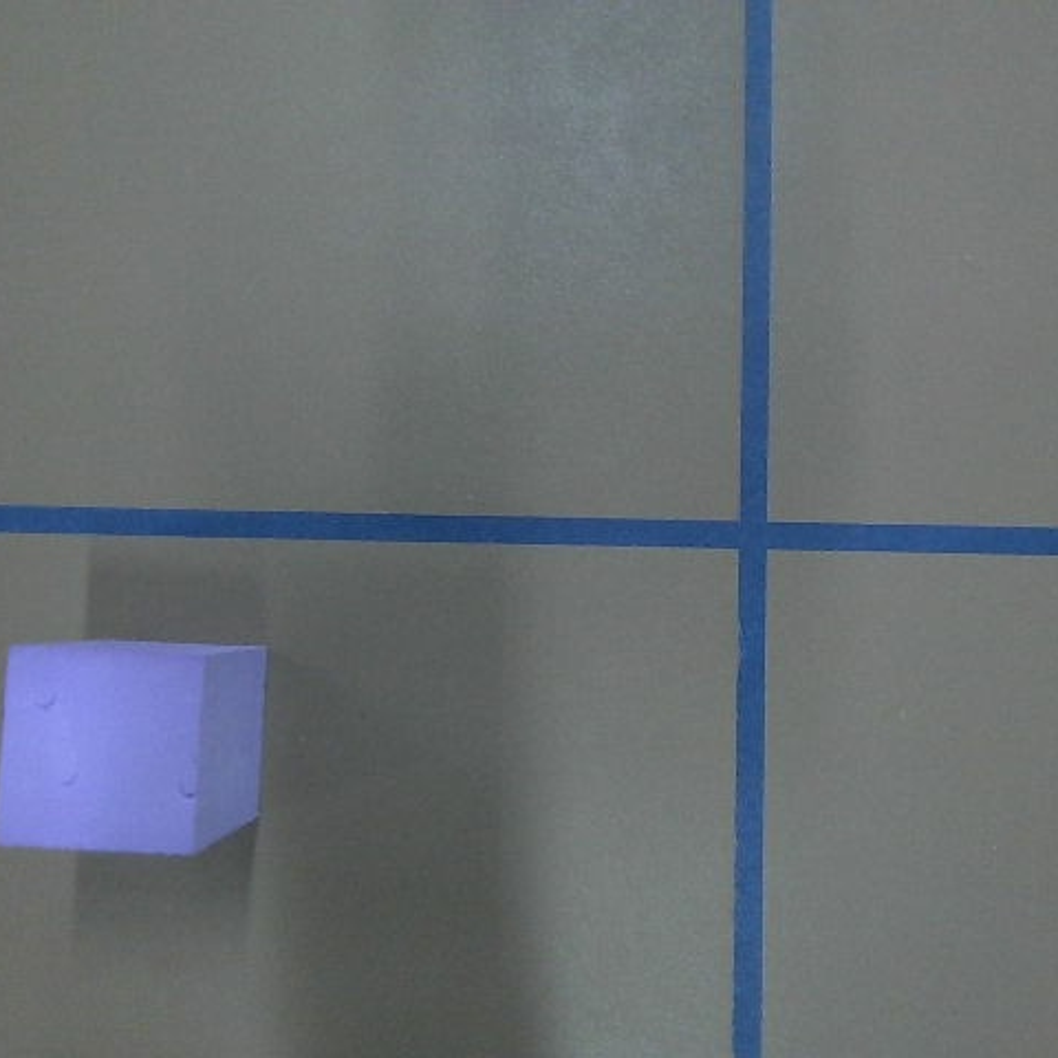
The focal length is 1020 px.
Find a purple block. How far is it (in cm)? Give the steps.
Location: (128, 739)
Opposite edges: (3, 741), (261, 752)
Size in pixels = sqrt((261 - 3)**2 + (752 - 741)**2) = 258 px
Physical size ~ 7.9 cm
Depth = focal length * physical size / size in pixels = 1020 * 7.9 / 258 = 31.2 cm
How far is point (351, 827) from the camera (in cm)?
35.9
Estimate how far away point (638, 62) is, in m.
0.38
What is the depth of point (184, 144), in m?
0.38
